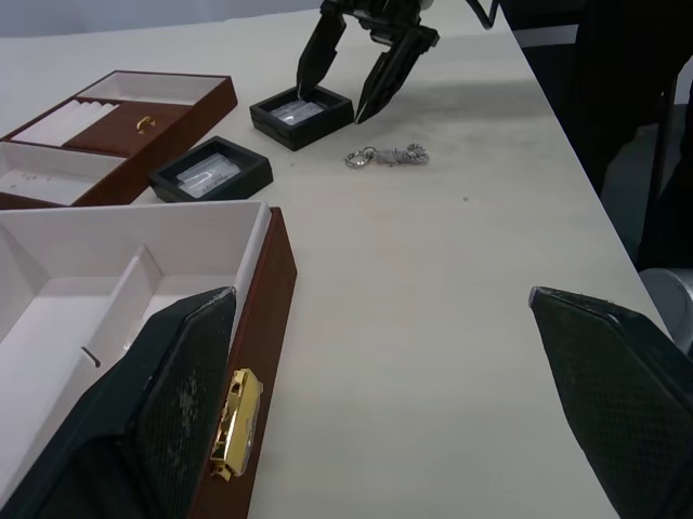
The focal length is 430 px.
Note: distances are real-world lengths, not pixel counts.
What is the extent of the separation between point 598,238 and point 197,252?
0.768 ft

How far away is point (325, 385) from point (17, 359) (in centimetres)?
17.3

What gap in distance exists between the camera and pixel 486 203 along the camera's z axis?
28.5 centimetres

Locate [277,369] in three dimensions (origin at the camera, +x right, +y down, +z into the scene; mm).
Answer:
(-35, 55, 214)

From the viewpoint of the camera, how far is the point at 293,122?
0.375 metres

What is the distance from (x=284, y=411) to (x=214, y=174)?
21.0 centimetres

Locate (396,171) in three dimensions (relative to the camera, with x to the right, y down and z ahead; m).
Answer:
(0.037, -0.066, 0.323)

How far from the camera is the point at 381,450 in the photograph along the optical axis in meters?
0.180

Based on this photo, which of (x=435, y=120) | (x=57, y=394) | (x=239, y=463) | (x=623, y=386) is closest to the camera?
(x=623, y=386)

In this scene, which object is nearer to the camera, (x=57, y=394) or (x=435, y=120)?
(x=57, y=394)

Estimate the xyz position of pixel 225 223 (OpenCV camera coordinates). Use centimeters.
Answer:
(-6.6, -1.9, 23.0)

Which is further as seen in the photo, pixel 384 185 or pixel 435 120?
pixel 435 120

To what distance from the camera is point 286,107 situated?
0.398 meters

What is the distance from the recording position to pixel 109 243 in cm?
24.7

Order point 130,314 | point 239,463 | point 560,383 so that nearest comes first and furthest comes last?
1. point 560,383
2. point 239,463
3. point 130,314

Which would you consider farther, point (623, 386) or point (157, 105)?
point (157, 105)

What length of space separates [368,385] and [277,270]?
2.91 inches

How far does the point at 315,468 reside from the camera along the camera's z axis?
0.584 feet

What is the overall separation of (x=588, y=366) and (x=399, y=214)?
0.215 m

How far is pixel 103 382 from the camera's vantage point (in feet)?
0.205

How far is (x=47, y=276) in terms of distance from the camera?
0.863 feet

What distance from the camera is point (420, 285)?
0.241 meters

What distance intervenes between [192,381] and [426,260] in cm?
19.8
